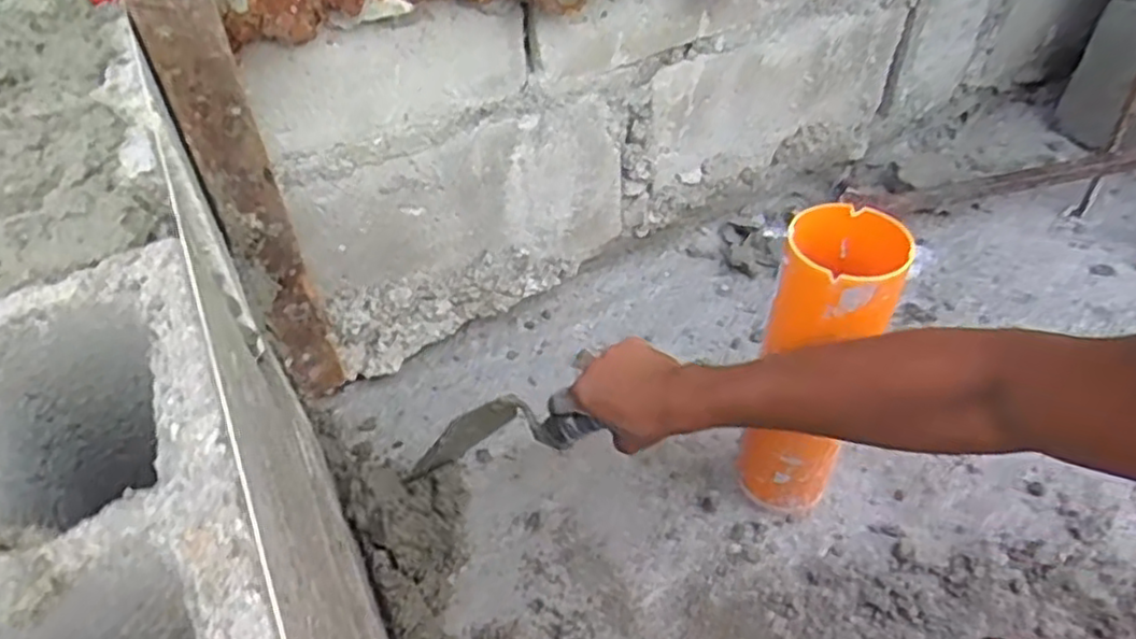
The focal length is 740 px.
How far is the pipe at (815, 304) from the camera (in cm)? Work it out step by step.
Edge pixels: (865, 206), (765, 506)
True size ≈ 26.1 cm
Size in the image = √((865 − 765)² + (506 − 206)²) = 316 px
Distance from the camera = focal length × true size ÷ size in the image = 740 × 26.1 ÷ 316 = 61.1 cm
